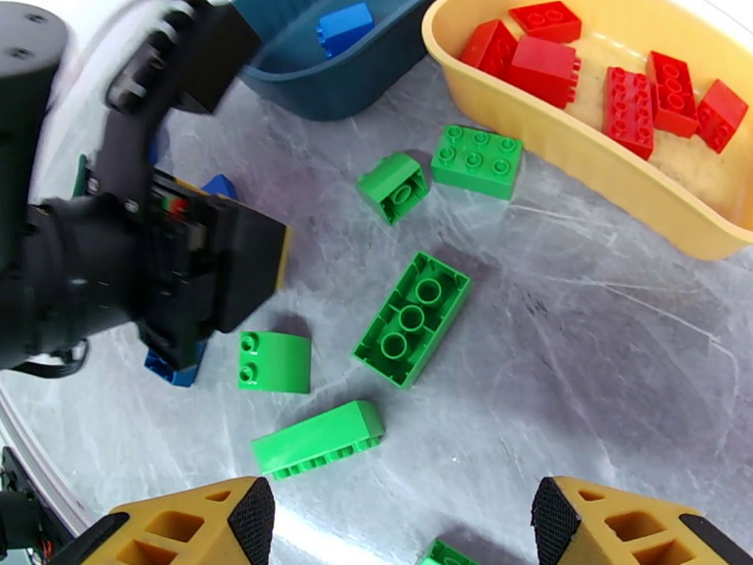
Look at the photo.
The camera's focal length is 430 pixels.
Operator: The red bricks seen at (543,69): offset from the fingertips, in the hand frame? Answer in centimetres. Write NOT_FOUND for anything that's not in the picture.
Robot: 8.6 cm right; 10.4 cm up; 20.0 cm forward
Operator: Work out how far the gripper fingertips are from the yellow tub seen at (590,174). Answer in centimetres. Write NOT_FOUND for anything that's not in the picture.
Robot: 19.2 cm
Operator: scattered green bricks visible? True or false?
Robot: True
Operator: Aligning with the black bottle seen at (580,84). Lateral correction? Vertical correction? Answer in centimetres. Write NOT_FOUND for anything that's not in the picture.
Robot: NOT_FOUND
